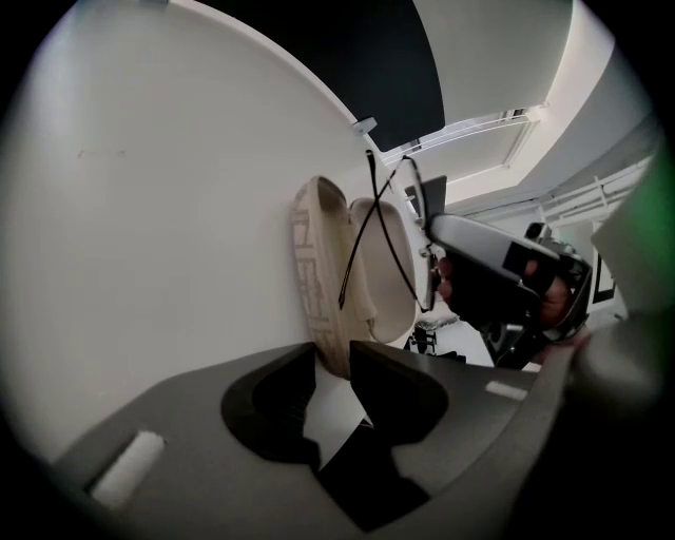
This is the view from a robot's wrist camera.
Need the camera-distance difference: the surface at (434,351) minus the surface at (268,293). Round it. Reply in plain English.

With the surface at (268,293) set to zero depth, the surface at (434,351) sits at 272cm.

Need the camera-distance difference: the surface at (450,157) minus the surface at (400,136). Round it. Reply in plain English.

With the surface at (400,136) set to zero depth, the surface at (450,157) sits at 41cm.

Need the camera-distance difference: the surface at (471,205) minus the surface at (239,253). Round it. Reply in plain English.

With the surface at (239,253) set to zero depth, the surface at (471,205) sits at 132cm.

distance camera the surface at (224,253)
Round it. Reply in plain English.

The estimated depth of the surface at (224,253) from the camera is 8cm.

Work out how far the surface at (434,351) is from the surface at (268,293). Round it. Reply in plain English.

distance from the surface at (434,351) to the surface at (268,293) is roughly 388cm

